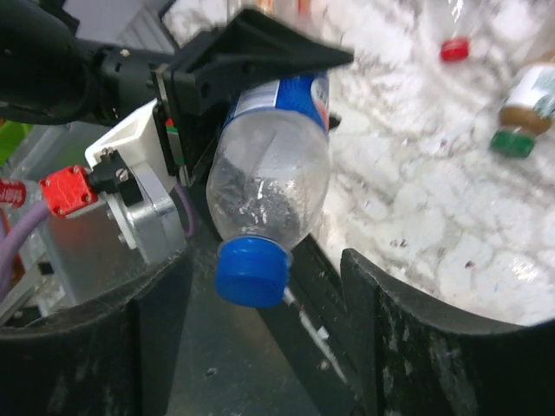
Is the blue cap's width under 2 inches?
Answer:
Yes
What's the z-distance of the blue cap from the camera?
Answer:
Roughly 5.3 inches
